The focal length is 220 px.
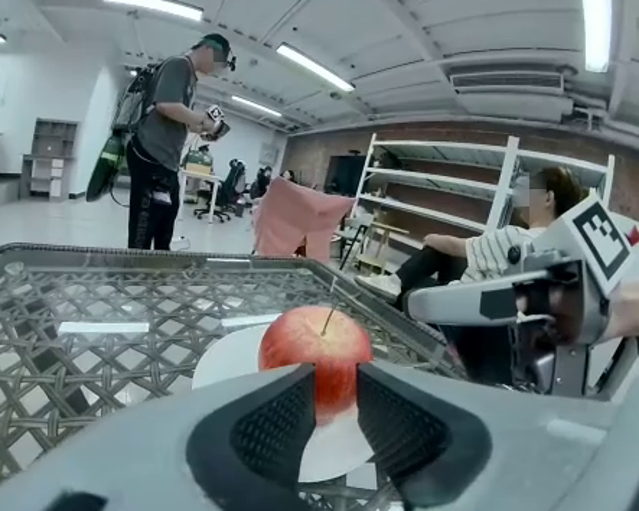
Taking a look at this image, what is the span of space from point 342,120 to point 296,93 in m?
1.227

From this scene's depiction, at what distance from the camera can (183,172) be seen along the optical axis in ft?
9.868

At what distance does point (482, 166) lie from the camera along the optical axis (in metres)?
2.359

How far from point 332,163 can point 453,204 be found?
8.419ft

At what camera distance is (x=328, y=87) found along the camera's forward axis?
3.182 metres

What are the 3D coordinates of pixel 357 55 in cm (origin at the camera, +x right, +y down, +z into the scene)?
(46.8, -283.6, 241.5)

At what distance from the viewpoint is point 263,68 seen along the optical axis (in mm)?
3316

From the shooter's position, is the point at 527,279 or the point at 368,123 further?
the point at 368,123

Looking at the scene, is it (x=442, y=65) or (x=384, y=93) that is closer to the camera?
(x=442, y=65)

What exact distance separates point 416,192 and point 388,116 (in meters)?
1.793

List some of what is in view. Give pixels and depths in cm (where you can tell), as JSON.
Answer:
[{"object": "table", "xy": [94, 377]}, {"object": "apple", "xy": [313, 339], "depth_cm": 12.8}]

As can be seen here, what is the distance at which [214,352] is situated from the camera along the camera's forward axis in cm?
17.2

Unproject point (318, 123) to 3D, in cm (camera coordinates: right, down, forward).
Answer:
(-8.5, -348.7, 526.1)

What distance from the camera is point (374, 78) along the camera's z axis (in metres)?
2.759

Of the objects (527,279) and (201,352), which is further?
(201,352)

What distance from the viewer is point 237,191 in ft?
16.227

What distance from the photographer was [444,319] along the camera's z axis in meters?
0.135

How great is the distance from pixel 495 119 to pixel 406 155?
143.5 cm
